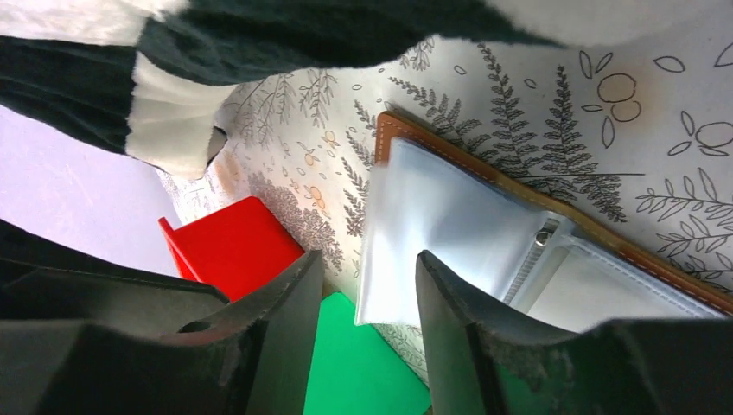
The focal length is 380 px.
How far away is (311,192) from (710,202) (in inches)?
7.96

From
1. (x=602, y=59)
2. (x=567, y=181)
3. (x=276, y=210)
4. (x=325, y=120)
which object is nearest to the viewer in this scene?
(x=602, y=59)

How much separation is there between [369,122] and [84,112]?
0.466 feet

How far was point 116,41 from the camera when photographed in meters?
0.128

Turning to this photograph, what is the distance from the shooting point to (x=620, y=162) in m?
0.105

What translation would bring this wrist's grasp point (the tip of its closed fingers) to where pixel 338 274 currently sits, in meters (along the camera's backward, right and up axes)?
(-0.126, -0.022, -0.028)

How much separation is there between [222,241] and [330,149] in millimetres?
136

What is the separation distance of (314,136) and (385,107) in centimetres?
6.7

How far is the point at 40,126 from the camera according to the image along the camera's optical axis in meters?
0.600

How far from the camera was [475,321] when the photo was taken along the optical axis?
0.076 meters

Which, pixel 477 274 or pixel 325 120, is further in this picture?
pixel 325 120

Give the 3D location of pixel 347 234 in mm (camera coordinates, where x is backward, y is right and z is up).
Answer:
(-241, -15, -15)

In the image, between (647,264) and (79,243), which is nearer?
(647,264)

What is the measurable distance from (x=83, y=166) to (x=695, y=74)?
79.2 centimetres

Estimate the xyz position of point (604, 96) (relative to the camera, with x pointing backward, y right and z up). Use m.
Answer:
(-0.100, 0.064, 0.031)

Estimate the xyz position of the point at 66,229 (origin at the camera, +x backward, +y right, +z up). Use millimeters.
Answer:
(-627, -516, -30)

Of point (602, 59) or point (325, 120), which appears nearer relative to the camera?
point (602, 59)

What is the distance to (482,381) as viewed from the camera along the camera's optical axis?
6.2 centimetres

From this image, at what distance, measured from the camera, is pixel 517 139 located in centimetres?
12.5

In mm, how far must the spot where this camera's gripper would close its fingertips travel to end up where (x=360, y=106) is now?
74

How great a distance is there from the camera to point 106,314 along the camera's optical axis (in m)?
0.147

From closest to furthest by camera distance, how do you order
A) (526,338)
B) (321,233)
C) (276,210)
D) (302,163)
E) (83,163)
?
(526,338) < (302,163) < (321,233) < (276,210) < (83,163)

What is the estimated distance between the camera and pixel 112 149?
221 mm

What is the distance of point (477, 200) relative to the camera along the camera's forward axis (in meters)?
0.137

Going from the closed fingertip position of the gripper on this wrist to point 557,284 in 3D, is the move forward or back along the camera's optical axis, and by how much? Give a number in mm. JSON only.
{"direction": "back", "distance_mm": 20}

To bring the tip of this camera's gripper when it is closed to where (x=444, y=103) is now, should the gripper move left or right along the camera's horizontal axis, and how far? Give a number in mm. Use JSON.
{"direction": "right", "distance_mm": 29}

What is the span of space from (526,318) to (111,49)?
164mm
